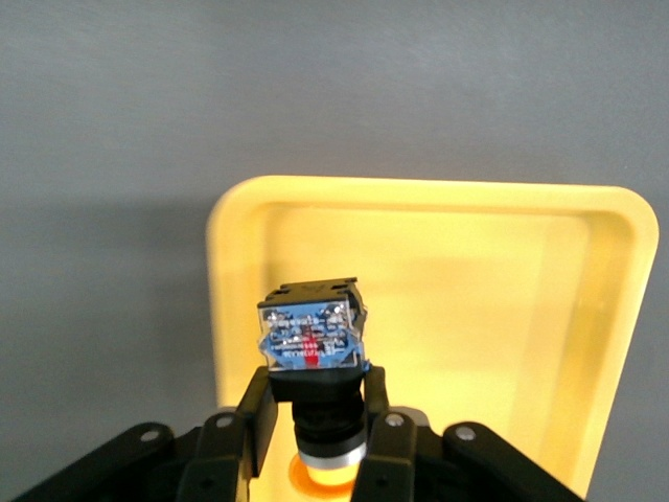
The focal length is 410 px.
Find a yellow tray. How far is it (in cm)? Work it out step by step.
Pixel: (503, 288)
Edges: (208, 242), (628, 348)
Span in pixels = sqrt((628 - 208)^2 + (348 - 242)^2) = 433 px
True span ≈ 27.8 cm
Distance from the camera = focal length * true span / span in pixels = 410 * 27.8 / 433 = 26.3 cm
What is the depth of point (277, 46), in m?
0.230
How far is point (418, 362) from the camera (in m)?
0.295
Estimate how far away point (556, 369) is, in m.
0.303
